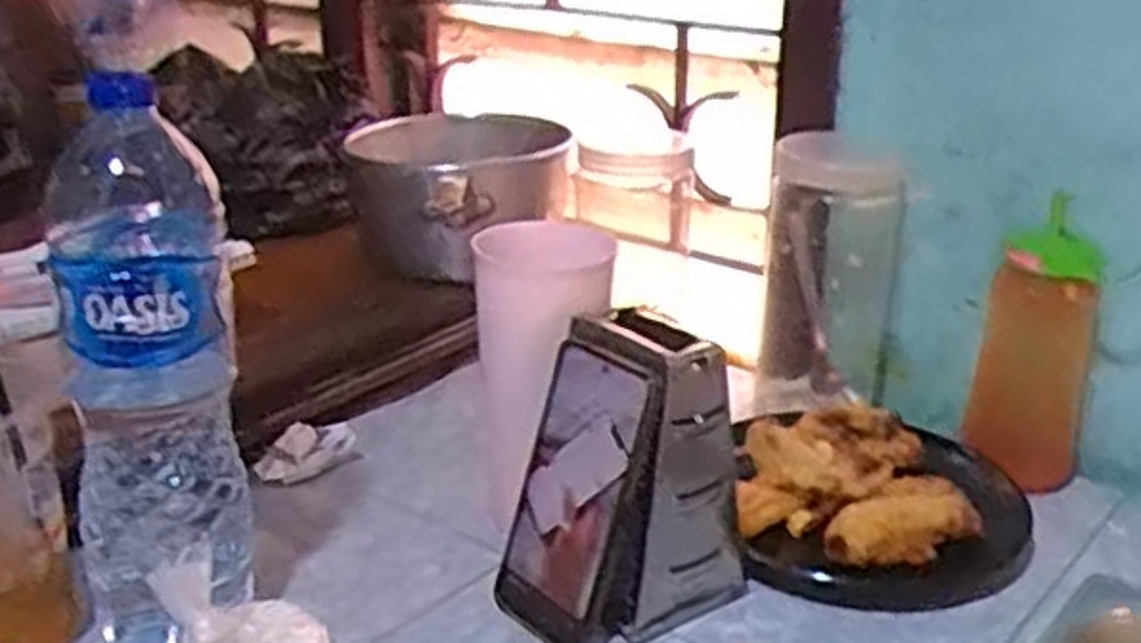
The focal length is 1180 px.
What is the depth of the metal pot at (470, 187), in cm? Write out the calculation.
Edge pixels: (351, 193), (567, 193)
Real span ≈ 18.5 cm
Span in pixels = 567 - 351 = 216 px
Distance = focal length · real span / span in pixels = 1180 · 18.5 / 216 = 101.1 cm
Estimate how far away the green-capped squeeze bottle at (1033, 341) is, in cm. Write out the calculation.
Edge pixels: (1062, 190), (1019, 487)
Real span ≈ 20.7 cm
Span in pixels = √((1062 - 1019)² + (487 - 190)²) = 300 px
Distance = focal length · real span / span in pixels = 1180 · 20.7 / 300 = 81.4 cm
